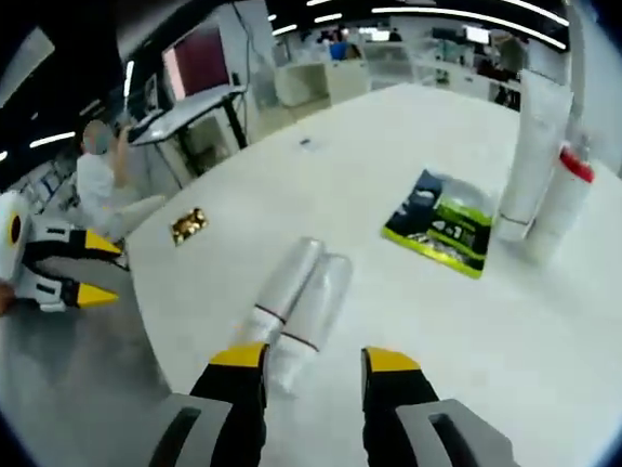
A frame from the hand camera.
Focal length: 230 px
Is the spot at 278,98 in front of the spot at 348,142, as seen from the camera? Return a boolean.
False
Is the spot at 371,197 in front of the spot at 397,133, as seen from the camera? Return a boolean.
True
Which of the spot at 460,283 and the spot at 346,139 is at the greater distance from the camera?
spot at 346,139
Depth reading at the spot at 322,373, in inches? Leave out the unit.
6.1
